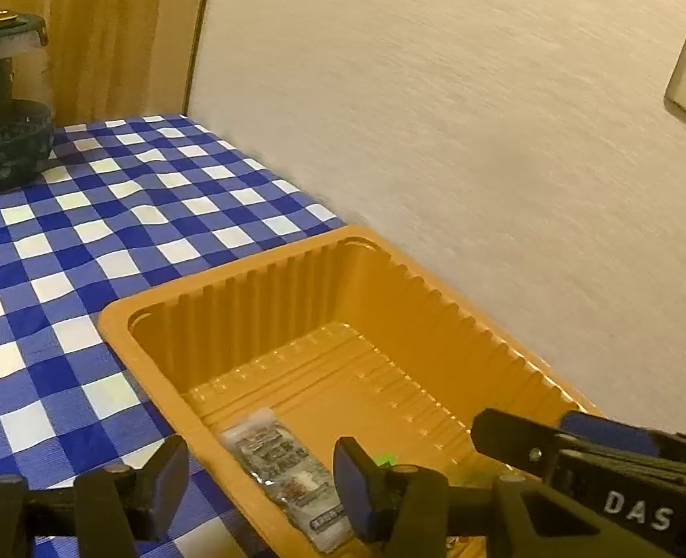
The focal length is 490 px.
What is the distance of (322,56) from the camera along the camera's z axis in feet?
1.553

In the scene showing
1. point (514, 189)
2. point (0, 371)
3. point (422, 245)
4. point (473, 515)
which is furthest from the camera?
point (422, 245)

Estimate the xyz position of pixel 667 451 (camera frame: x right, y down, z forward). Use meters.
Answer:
(0.151, 0.071, 0.179)

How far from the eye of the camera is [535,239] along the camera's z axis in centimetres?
38.4

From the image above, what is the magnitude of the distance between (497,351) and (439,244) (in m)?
0.154

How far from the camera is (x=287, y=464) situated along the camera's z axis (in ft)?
0.788

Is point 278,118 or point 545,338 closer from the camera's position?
point 545,338

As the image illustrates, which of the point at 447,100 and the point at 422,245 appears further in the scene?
the point at 422,245

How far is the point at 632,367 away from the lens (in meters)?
0.345

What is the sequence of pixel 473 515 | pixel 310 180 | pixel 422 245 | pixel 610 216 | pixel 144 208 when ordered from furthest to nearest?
pixel 310 180 → pixel 422 245 → pixel 144 208 → pixel 610 216 → pixel 473 515

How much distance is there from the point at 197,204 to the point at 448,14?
29.1cm

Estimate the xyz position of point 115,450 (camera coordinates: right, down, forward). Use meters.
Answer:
(-0.122, 0.092, 0.237)

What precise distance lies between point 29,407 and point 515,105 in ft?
1.321

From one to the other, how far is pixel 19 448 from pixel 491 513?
0.801 ft

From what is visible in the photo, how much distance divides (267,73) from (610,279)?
0.411 metres

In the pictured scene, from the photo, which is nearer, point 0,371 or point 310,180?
point 0,371

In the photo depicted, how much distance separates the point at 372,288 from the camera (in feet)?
1.196

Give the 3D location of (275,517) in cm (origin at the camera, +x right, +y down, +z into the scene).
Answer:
(-2.4, 9.1, 17.3)

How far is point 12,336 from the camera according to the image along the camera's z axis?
270 mm

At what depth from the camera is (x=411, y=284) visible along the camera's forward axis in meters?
0.347

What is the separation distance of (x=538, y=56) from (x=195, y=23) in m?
0.438

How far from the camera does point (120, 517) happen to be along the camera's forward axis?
7.1 centimetres

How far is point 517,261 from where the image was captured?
39.8 cm
